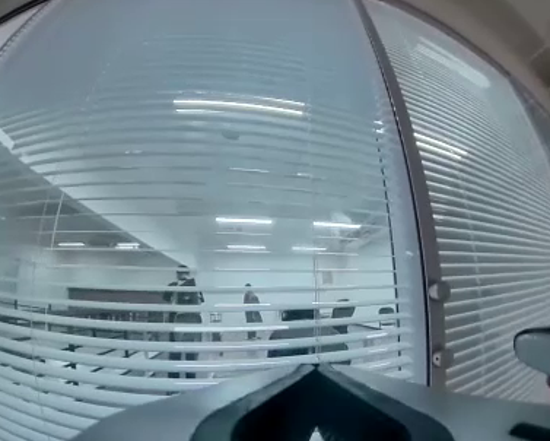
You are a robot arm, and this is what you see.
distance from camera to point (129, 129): 0.30 m
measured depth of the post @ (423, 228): 0.28 m
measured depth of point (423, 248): 0.27 m
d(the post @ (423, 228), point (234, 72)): 0.40 m
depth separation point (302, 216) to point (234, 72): 0.07 m
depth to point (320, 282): 0.26 m
